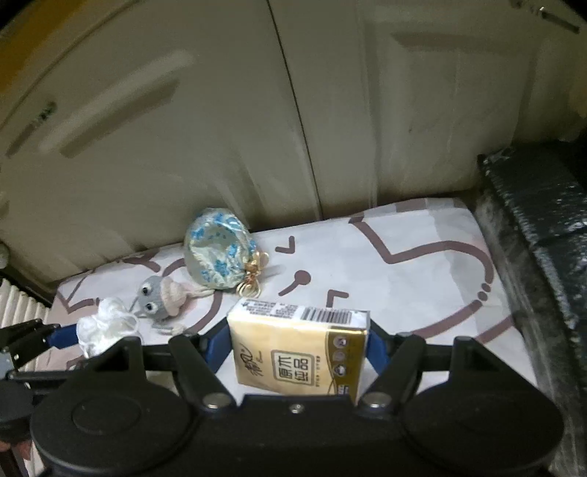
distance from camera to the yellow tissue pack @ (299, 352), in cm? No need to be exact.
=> About 12 centimeters.
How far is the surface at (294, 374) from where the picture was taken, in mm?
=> About 120 millimeters.
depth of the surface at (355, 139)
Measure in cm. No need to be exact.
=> About 24 centimeters.
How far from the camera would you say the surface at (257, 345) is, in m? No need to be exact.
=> About 0.12 meters.
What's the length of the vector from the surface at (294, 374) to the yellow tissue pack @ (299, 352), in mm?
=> About 14 millimeters.
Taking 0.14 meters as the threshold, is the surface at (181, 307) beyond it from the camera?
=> Yes.
